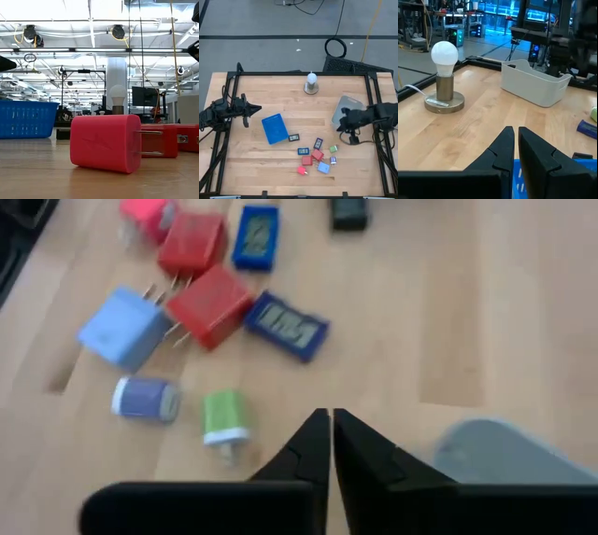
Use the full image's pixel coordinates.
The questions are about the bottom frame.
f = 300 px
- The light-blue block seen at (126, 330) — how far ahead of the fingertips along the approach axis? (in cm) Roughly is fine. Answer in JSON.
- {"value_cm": 12}
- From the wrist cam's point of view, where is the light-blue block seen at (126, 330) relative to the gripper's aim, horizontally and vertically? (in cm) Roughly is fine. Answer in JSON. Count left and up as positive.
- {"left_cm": 14, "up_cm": 0}
